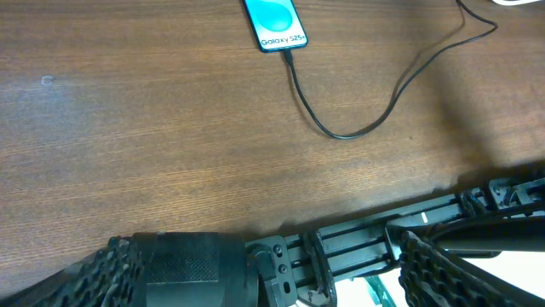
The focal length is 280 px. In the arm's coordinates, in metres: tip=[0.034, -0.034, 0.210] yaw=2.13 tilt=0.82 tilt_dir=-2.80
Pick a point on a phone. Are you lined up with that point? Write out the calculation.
Phone: pixel (278, 31)
Where the gripper would land if lowered straight down: (224, 250)
Offset right in the image ≈ 0.055 m
Offset up in the image ≈ 0.303 m
Image right, in the arm's axes = (cos(yaw), sin(yaw)) = (cos(2.13), sin(2.13)) = (-0.531, 0.848)
Image up, in the arm's axes = (-sin(yaw), cos(yaw)) = (-0.848, -0.531)
Move = offset right · image right + offset up · image up = 0.055 · (-0.531, 0.848) + 0.303 · (-0.848, -0.531) = (-0.286, -0.114) m
New position = tip + move = (0.034, -0.034) + (-0.286, -0.114) = (-0.252, -0.148) m
Length of the move = √((-0.286)² + (-0.114)²) = 0.308 m
Lined up (within 0.02 m)? 0.308 ≥ 0.02, so no
